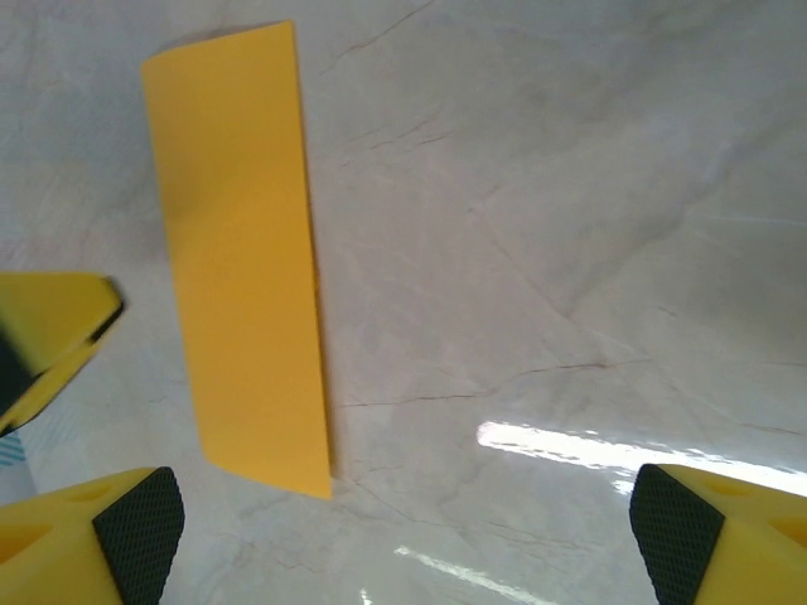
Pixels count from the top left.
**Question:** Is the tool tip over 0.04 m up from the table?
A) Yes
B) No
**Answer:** A

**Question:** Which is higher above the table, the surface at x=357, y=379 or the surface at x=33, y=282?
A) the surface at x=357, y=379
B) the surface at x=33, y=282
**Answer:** B

